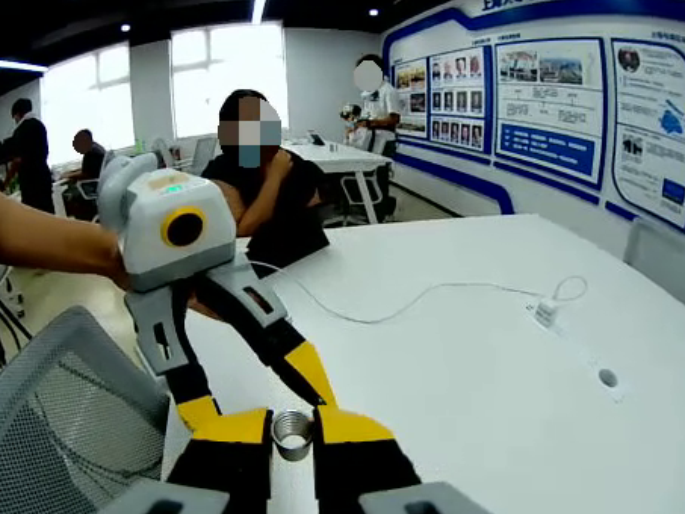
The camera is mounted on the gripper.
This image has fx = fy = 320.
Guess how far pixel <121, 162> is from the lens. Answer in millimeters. 156 mm from the camera.
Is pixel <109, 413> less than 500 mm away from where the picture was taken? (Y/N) Y
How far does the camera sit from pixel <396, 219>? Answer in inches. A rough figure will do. 134 in.
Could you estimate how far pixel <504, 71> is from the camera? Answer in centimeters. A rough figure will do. About 222 cm from the camera.
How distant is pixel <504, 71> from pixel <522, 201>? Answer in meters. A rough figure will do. Around 1.16 m, point to point.
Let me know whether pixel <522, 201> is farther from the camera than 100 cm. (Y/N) Y
